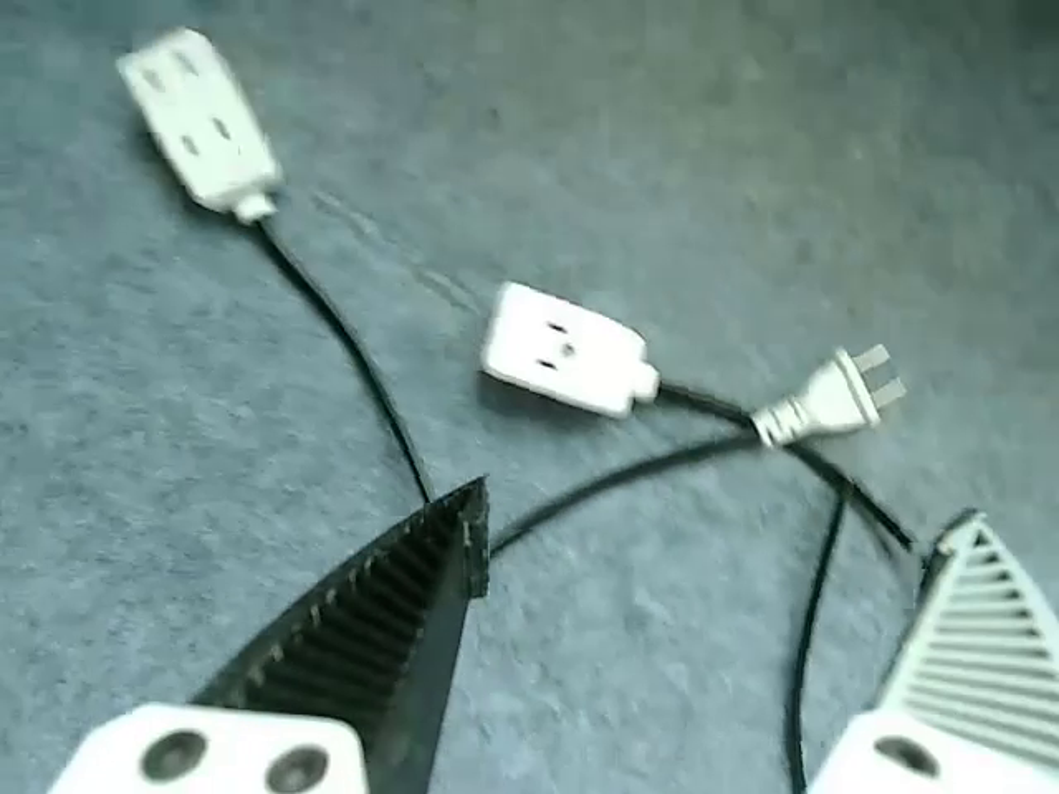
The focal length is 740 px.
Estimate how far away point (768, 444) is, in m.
0.26
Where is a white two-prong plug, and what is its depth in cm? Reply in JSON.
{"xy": [836, 401], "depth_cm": 26.1}
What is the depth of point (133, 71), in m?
0.24
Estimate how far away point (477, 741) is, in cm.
25.9
